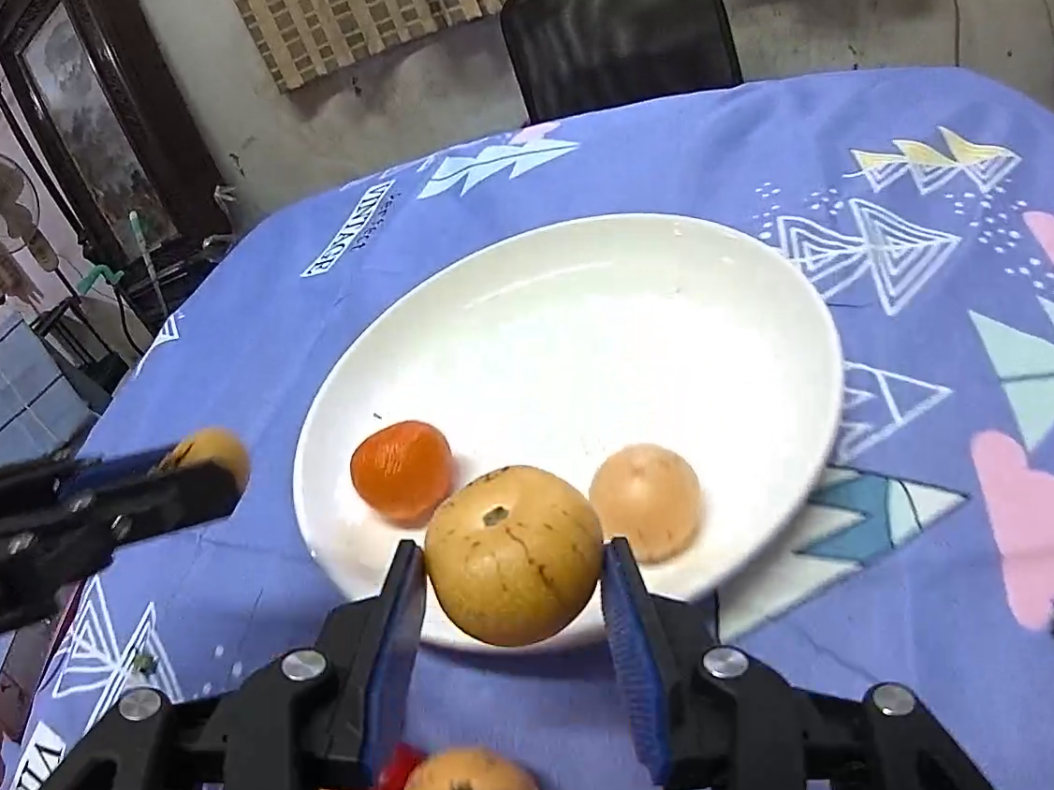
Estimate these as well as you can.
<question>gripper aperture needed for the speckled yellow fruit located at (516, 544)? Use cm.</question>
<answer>About 3.6 cm.</answer>
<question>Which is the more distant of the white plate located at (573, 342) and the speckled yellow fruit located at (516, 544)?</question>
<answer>My answer is the white plate.</answer>
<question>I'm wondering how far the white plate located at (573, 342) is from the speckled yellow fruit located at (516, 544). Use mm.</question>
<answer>Best guess: 211 mm.</answer>
